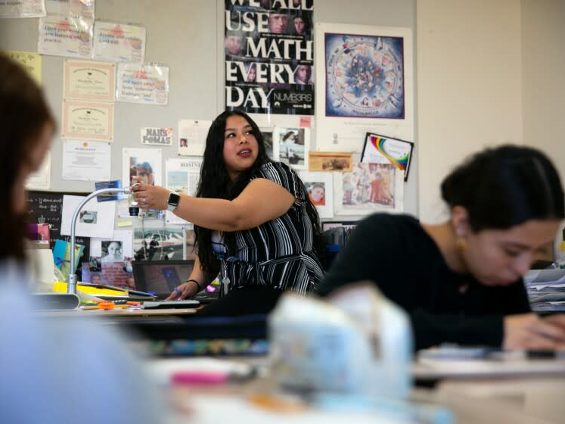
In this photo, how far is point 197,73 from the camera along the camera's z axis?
11.2 feet

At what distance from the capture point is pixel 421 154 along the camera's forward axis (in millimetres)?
3604

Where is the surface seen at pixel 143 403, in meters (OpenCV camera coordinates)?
(-0.09, 0.12, 0.44)

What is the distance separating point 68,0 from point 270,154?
47.2 inches

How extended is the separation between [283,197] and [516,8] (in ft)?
7.10

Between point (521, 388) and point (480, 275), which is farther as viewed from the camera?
point (480, 275)

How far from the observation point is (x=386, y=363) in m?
0.62

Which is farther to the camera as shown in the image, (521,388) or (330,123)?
(330,123)

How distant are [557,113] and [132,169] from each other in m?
2.06

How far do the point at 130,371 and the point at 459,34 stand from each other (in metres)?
3.56

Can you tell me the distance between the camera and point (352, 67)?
3.58m

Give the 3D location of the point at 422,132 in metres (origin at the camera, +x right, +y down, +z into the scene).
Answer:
(0.72, -0.41, 3.61)

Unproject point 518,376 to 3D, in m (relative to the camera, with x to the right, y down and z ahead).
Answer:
(0.25, 0.18, 0.75)

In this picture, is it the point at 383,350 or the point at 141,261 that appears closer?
the point at 383,350

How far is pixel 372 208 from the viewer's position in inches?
140

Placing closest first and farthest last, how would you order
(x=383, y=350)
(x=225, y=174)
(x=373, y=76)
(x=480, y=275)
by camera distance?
(x=383, y=350), (x=480, y=275), (x=225, y=174), (x=373, y=76)

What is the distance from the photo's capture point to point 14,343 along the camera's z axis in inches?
16.9

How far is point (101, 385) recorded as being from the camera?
0.43m

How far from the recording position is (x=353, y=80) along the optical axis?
358 cm

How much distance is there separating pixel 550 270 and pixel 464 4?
63.9 inches

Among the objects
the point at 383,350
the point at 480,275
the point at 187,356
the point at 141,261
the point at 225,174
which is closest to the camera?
the point at 383,350

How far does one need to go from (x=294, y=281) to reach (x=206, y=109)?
1415 mm

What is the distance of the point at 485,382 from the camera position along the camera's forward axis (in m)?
0.72
